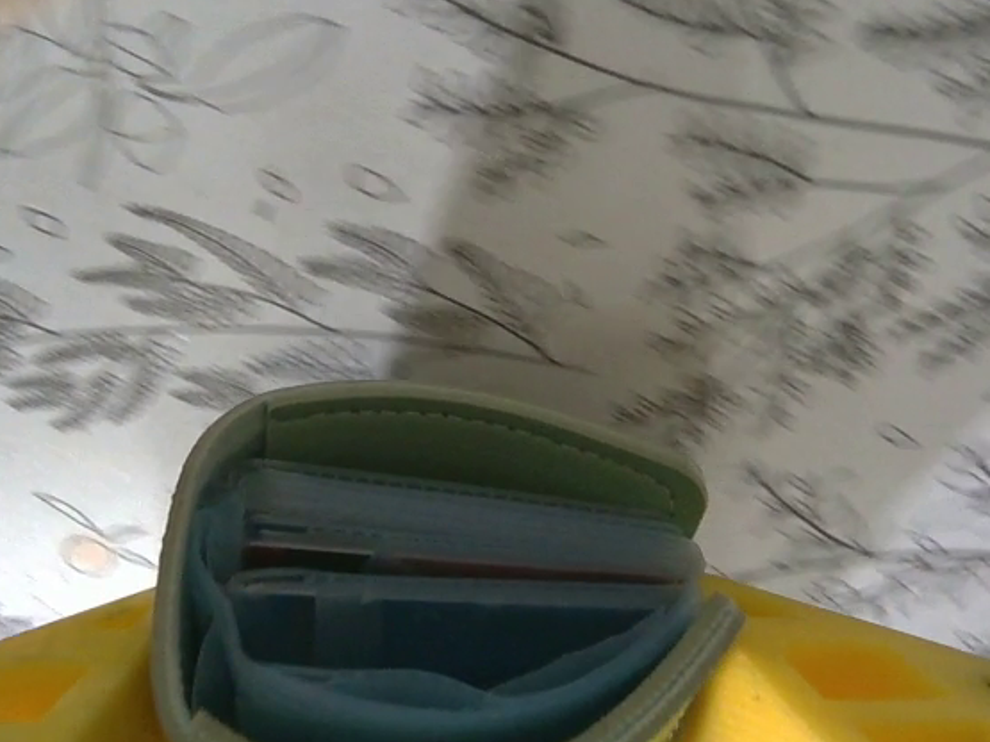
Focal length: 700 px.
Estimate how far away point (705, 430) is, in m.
0.11
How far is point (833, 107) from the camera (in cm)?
8.9
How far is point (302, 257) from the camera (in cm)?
9.9
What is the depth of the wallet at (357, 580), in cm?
7.9
